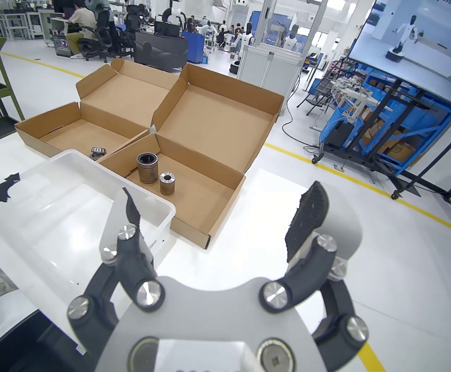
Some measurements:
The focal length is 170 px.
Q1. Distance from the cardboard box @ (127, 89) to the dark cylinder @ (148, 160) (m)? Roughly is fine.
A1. Looks like 0.37m.

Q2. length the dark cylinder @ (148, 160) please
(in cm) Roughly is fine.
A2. around 8cm

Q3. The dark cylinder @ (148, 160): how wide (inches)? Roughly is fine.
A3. Looks like 2in.

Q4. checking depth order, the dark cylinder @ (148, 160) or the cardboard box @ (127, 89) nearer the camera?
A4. Looks like the dark cylinder.

